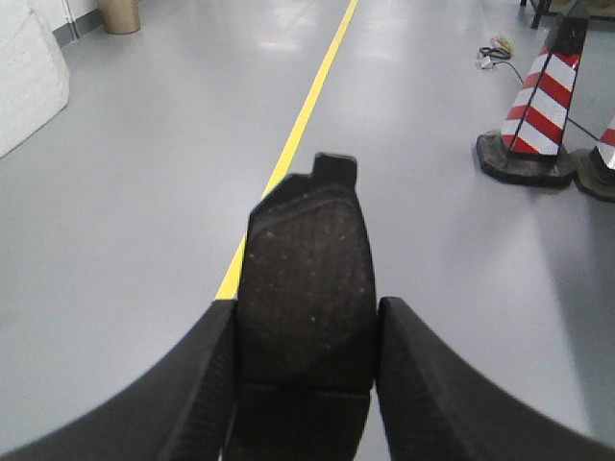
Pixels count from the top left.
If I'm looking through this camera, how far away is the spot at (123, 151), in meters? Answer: 2.07 meters
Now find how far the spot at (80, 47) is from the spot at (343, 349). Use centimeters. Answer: 344 centimeters
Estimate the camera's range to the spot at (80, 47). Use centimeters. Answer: 304 centimeters
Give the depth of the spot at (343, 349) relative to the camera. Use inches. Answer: 5 inches
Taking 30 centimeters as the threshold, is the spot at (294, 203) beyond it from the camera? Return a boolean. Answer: False
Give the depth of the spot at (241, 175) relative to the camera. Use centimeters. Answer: 193 centimeters
